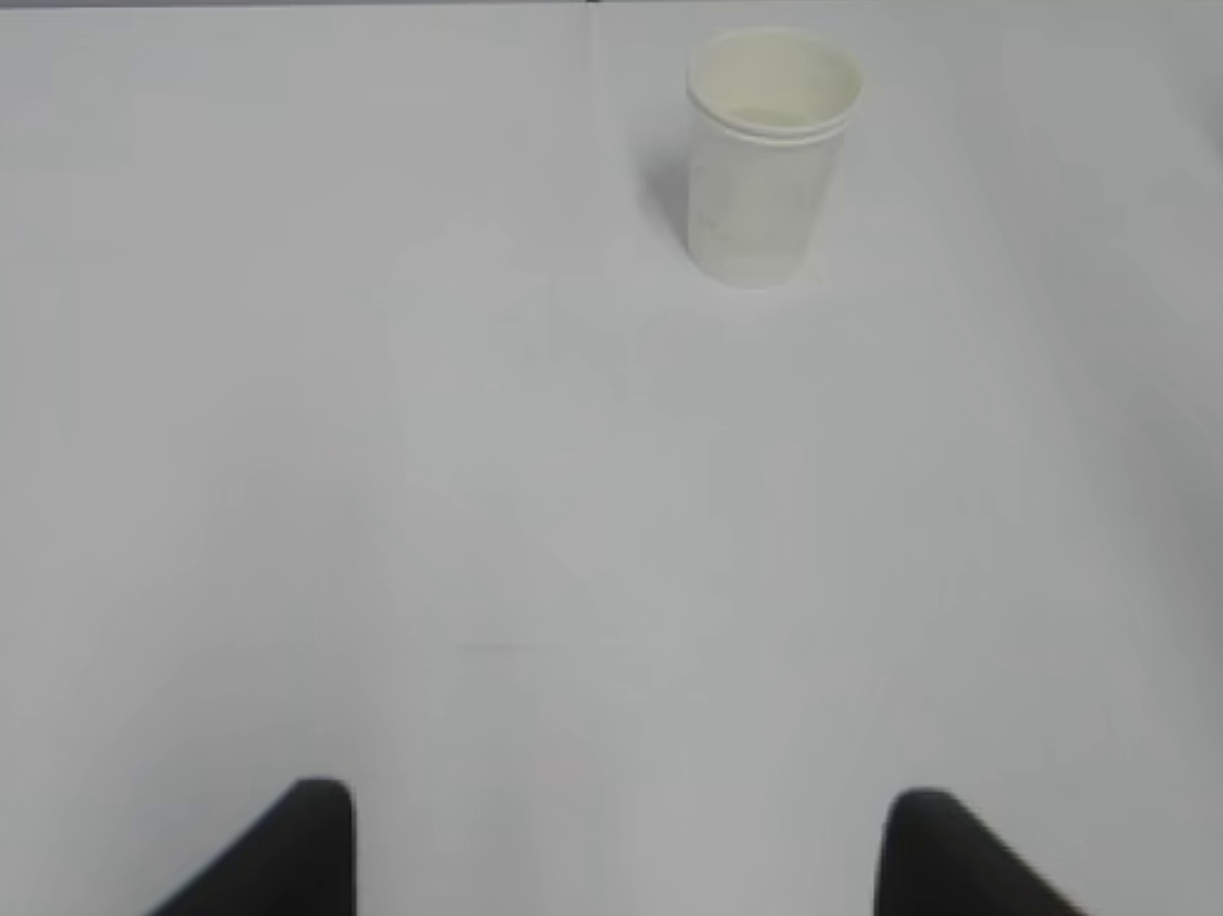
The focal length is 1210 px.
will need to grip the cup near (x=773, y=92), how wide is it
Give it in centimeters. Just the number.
6
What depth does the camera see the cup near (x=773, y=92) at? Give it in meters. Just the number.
0.52
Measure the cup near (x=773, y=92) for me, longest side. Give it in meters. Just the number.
0.10
